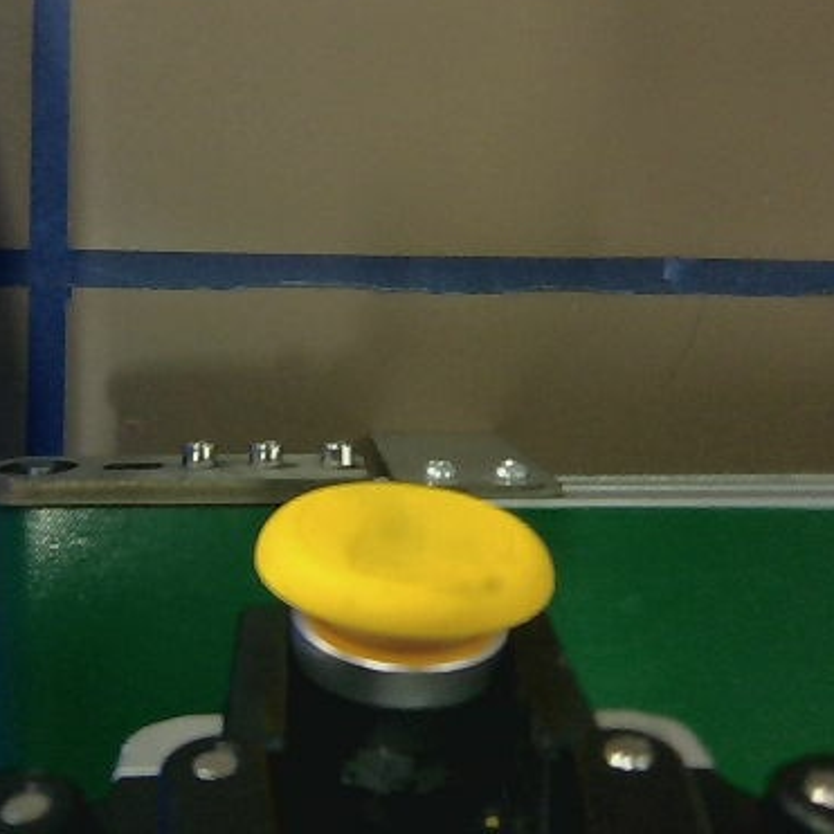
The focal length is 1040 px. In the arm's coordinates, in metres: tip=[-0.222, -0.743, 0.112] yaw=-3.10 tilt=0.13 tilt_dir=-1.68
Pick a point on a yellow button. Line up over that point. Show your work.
Yellow button: pixel (419, 569)
Spot straight below the gripper: (388, 672)
Offset right in the picture ≈ 0.003 m
Offset up in the picture ≈ 0.020 m
Picture right, in the arm's axes = (cos(yaw), sin(yaw)) = (cos(-3.10), sin(-3.10)) = (-0.999, -0.042)
Picture up, in the arm's axes = (-sin(yaw), cos(yaw)) = (0.042, -0.999)
Move = offset right × picture right + offset up × picture up = 0.003 × (-0.999, -0.042) + 0.020 × (0.042, -0.999) = (-0.002, -0.020) m
Goal = tip + move = (-0.222, -0.743) + (-0.002, -0.020) = (-0.224, -0.763) m
Length of the move = √((-0.002)² + (-0.020)²) = 0.02010 m
Lined up to begin with (within 0.02 m)? 0.02010 ≥ 0.02, so no
